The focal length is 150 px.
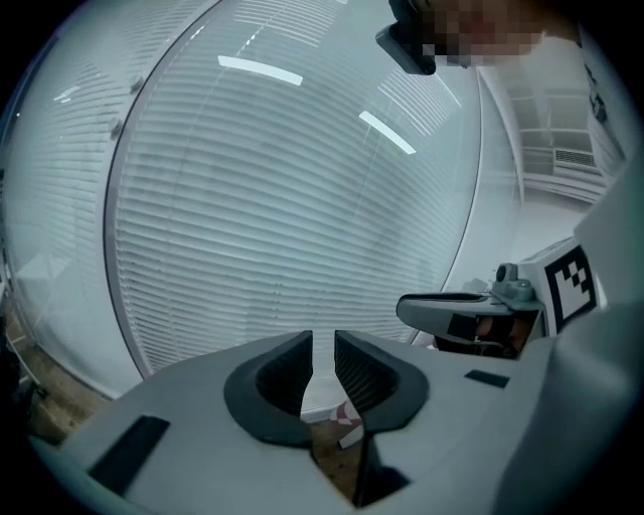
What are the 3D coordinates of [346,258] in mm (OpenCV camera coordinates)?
(63, 3, 374)

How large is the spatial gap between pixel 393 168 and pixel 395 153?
0.136 feet

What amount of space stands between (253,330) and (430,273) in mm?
637

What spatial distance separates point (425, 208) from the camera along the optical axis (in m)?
0.407

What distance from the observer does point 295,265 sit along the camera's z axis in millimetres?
335

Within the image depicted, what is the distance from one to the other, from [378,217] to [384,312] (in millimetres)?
341

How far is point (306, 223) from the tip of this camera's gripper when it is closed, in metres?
0.241

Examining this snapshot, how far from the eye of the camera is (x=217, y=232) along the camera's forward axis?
25.8cm

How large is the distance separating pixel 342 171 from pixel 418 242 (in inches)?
13.17

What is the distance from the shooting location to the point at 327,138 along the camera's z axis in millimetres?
263

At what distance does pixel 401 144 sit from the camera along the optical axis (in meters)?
0.315

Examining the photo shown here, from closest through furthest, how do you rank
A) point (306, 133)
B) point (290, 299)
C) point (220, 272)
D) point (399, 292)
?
point (306, 133) → point (220, 272) → point (290, 299) → point (399, 292)

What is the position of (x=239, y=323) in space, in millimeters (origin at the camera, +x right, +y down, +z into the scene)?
(-206, 169, 340)

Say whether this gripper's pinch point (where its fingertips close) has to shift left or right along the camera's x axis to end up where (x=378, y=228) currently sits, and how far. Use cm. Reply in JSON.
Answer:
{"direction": "right", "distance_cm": 14.1}

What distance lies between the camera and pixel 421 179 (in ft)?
1.209

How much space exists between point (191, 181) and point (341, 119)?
322 mm

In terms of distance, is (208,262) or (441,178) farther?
(441,178)

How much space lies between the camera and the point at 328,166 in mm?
286

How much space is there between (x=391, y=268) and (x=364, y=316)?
183 mm

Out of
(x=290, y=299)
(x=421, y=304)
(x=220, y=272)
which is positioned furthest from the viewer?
(x=290, y=299)

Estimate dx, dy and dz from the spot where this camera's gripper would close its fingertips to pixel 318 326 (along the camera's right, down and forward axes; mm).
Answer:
(-17, 153, 316)

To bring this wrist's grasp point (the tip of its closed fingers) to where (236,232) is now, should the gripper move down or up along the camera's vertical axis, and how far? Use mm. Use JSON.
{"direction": "up", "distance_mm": 100}

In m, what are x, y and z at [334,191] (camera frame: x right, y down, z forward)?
(0.028, -0.140, 0.309)

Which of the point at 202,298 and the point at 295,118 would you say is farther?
the point at 202,298

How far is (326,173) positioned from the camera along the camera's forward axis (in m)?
0.290

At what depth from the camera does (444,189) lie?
41.2 centimetres

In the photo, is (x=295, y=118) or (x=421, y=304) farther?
(x=295, y=118)
